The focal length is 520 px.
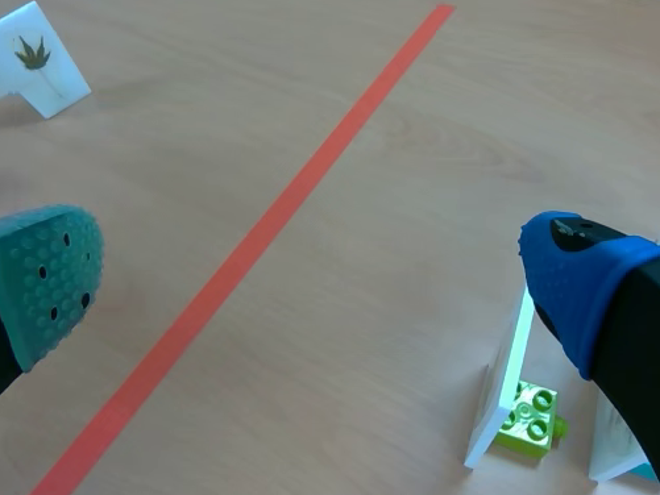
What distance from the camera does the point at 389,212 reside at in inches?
15.09

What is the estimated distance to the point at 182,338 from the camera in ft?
1.133

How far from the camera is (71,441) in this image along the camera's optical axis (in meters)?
0.317

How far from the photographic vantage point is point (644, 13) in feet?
1.582

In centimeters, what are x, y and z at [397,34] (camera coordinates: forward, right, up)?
(50.3, 6.7, 21.4)

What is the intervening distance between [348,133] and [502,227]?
0.152 metres

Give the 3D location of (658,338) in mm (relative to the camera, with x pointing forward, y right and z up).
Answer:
(78, 51, -14)

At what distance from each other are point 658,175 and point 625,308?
1.167 ft

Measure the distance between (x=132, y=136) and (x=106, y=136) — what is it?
0.025m

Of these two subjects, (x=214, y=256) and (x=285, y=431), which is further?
(x=214, y=256)

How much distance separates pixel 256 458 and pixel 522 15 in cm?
47.3

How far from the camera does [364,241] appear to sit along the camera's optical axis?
0.371 m

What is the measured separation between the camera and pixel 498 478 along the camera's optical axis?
27.8cm

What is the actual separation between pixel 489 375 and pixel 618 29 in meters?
0.388

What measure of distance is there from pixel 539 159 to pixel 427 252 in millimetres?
125

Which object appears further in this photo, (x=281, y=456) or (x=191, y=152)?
(x=191, y=152)

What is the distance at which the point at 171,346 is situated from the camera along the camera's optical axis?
34.3 cm

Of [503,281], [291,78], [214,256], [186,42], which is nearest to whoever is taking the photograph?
[503,281]

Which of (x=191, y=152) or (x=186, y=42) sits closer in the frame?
(x=191, y=152)

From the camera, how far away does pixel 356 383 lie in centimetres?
31.6

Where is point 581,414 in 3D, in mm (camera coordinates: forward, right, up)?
(290, 144, -95)

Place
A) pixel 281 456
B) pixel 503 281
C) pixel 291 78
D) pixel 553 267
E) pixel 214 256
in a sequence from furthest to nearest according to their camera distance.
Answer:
1. pixel 291 78
2. pixel 214 256
3. pixel 503 281
4. pixel 281 456
5. pixel 553 267

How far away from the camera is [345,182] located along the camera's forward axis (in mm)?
404
